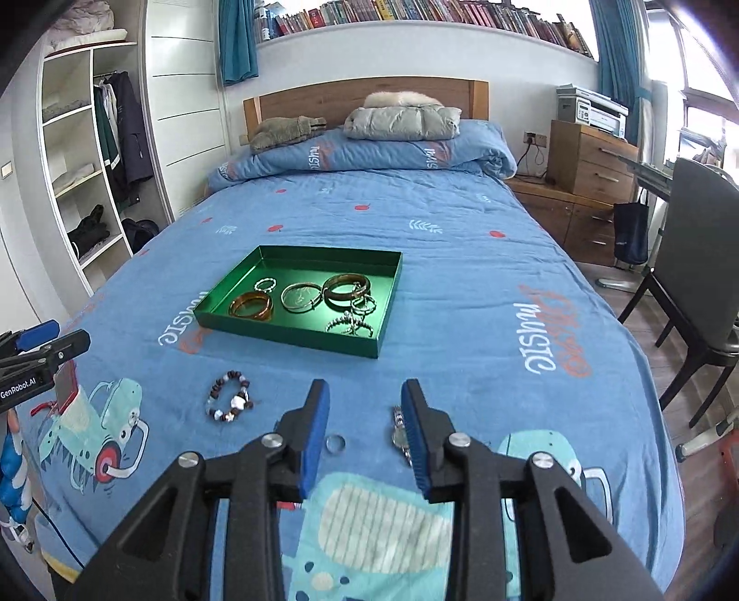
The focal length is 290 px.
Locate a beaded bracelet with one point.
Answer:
[230,396]

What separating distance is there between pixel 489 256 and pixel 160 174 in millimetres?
1660

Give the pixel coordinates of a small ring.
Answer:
[335,444]

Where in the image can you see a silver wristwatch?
(400, 432)

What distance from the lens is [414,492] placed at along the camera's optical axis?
0.219 meters

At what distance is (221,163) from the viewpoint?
1.275m

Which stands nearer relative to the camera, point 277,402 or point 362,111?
point 277,402

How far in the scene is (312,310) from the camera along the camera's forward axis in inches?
16.81

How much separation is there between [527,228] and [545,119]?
1329 mm

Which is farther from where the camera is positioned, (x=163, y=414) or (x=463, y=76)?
(x=463, y=76)

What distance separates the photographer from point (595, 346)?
32.3 cm

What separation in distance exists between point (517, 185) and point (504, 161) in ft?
0.773

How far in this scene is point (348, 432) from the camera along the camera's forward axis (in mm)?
273

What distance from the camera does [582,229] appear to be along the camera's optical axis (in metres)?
1.268

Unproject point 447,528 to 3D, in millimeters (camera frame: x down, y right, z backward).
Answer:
(191, 72, -188)

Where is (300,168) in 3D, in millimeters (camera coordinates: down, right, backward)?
(-693, -316, -1235)

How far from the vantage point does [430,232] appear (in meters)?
0.641

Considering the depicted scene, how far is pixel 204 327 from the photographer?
40.8 centimetres

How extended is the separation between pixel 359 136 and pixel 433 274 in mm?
982

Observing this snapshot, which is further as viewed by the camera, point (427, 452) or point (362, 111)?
point (362, 111)
